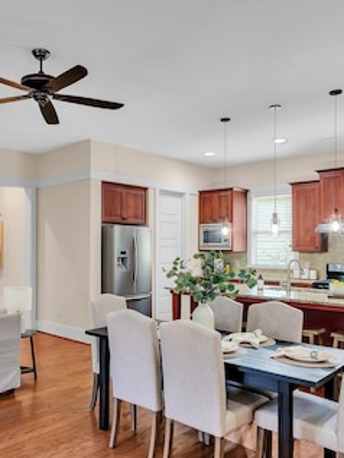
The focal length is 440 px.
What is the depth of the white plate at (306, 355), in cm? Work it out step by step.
Endpoints: (280, 350), (334, 360)
Real size ≈ 33.2 cm
Apparent size = sqrt((334 - 280)^2 + (360 - 350)^2) = 55 px
Depth = focal length * real size / apparent size = 440 * 33.2 / 55 = 265.6 cm
